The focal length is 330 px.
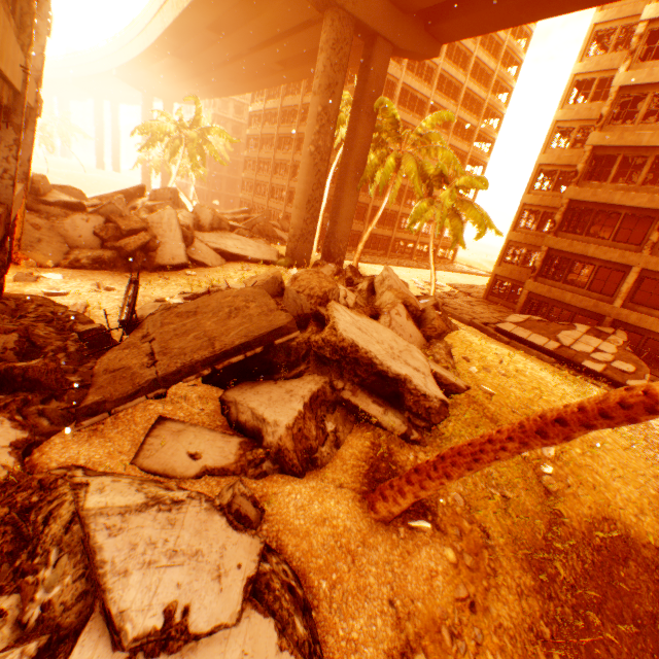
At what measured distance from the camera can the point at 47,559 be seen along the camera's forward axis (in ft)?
10.7

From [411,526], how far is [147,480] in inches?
156

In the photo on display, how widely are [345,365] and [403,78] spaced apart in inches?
1484

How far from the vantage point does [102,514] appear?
9.52 feet

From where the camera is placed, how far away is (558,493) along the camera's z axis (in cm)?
805

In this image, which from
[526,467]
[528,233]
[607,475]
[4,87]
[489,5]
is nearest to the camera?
[4,87]

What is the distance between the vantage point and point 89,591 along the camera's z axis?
9.72ft

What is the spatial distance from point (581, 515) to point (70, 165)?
283ft

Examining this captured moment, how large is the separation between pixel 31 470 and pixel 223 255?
1548 cm

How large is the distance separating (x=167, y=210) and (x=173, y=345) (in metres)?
13.0

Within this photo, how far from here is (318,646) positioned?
367cm

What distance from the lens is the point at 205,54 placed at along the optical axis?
104 feet

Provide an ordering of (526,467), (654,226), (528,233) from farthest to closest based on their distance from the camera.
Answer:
(528,233)
(654,226)
(526,467)

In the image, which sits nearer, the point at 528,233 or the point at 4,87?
the point at 4,87

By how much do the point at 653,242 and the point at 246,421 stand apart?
23.1 meters

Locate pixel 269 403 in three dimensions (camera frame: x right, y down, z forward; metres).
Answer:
(-1.09, 1.33, 5.96)

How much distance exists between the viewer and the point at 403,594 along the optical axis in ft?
15.0

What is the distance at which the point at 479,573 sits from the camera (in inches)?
213

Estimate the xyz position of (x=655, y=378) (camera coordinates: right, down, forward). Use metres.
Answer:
(17.57, 2.64, 17.77)

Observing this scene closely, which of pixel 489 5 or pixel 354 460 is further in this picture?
pixel 489 5

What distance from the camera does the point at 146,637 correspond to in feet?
8.83

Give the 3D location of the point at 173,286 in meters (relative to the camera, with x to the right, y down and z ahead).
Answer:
(-6.37, -1.74, 13.45)

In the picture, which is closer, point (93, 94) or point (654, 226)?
point (654, 226)
